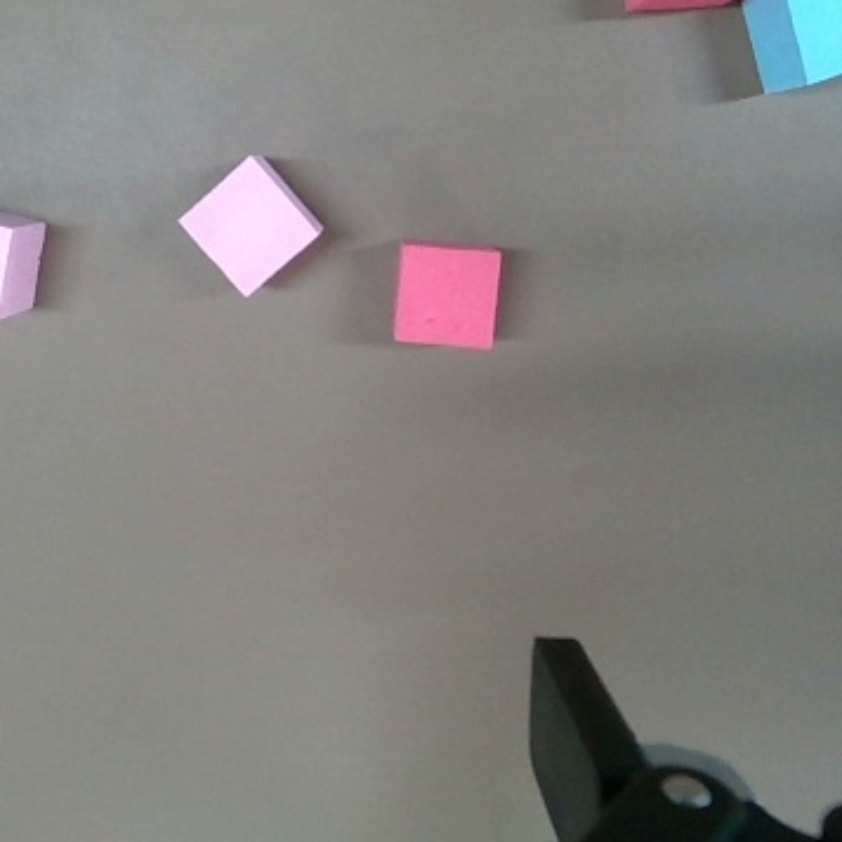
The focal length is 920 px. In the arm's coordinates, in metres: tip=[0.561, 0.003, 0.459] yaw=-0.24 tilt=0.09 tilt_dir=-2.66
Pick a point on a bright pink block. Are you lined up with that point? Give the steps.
Bright pink block: at (449, 286)
Going straight down, the gripper lands at: (349, 336)
Error right in the image: about 0.063 m
Error up in the image: about 0.039 m
Image right, in the arm's axes = (cos(yaw), sin(yaw)) = (cos(-0.24), sin(-0.24)) = (0.971, -0.238)
Image up, in the arm's axes = (-sin(yaw), cos(yaw)) = (0.238, 0.971)
Move = error right * image right + error up * image up = 0.063 * (0.971, -0.238) + 0.039 * (0.238, 0.971) = (0.070, 0.023) m
Goal = tip + move = (0.561, 0.003) + (0.070, 0.023) = (0.631, 0.026) m
Length of the move = sqrt(0.070^2 + 0.023^2) = 0.074 m
Lined up (within 0.02 m)? 0.074 >= 0.02, so no
